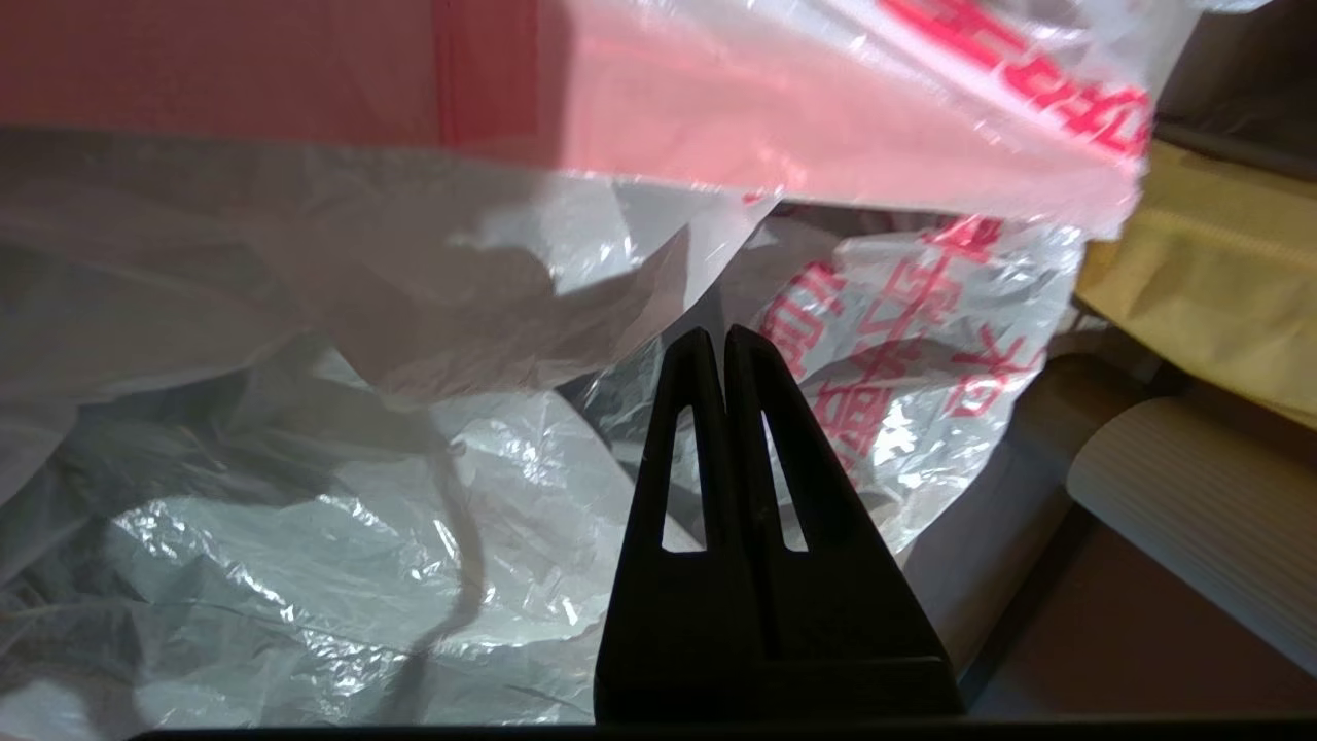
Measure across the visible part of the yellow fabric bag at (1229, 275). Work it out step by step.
True size: about 17.1 cm
Edges: (1187, 371), (1274, 175)
Size in the image = sqrt((1274 - 1187)^2 + (371 - 175)^2) = 214 px
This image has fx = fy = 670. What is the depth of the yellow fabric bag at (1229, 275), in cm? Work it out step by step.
Depth = focal length * true size / size in the image = 670 * 17.1 / 214 = 53.5 cm
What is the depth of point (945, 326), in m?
0.190
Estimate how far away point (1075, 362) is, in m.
0.790
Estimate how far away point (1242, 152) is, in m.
0.564
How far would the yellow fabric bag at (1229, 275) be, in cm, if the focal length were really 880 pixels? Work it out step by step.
Depth = focal length * true size / size in the image = 880 * 17.1 / 214 = 70.3 cm
